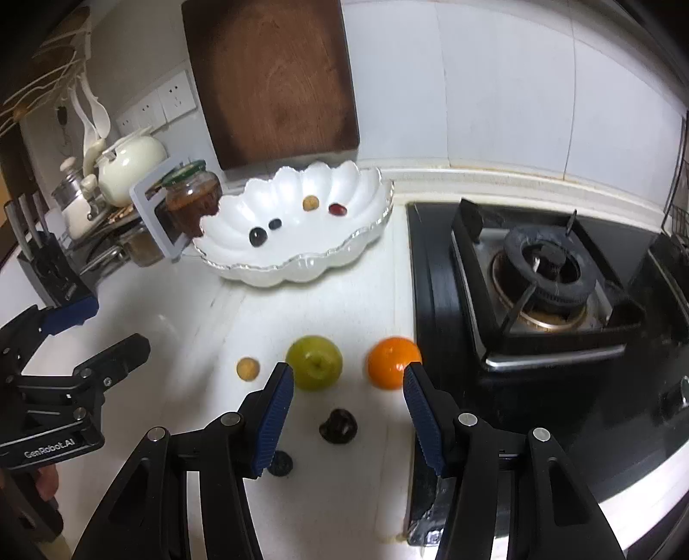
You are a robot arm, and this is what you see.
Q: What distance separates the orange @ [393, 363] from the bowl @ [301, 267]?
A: Roughly 5.1 in in a straight line.
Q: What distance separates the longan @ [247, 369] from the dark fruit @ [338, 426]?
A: Roughly 4.1 in in a straight line.
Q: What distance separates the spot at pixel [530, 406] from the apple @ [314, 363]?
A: Roughly 7.4 in in a straight line.
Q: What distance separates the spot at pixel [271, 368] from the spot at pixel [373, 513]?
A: Roughly 6.5 in in a straight line.
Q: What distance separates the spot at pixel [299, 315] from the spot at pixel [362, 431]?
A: Roughly 5.7 in in a straight line.
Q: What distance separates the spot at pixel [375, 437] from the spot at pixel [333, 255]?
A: Roughly 6.8 in in a straight line.
